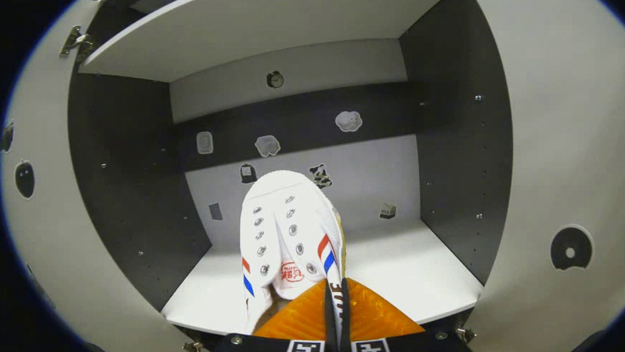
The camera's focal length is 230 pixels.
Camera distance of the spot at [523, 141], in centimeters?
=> Maybe 12.4cm.
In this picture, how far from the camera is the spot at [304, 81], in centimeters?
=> That's 39.8cm.
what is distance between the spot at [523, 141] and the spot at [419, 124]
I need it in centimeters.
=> That's roughly 26.9cm.
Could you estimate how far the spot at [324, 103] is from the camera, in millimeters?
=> Somewhere near 409mm.
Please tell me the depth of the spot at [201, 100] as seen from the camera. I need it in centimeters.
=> About 39.9cm from the camera.
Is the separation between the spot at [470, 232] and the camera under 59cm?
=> Yes
